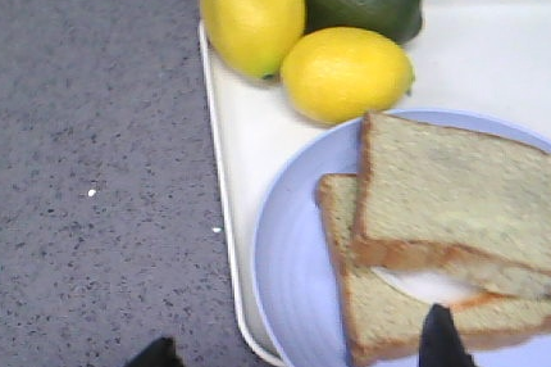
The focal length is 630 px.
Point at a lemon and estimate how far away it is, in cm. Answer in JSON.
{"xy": [342, 73], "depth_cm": 36.5}
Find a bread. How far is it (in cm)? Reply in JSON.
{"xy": [515, 218], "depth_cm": 31.2}
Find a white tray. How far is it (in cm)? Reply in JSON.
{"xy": [536, 60], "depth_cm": 46.5}
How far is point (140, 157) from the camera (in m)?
0.381
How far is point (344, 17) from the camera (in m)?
0.383
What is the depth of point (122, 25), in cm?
42.5
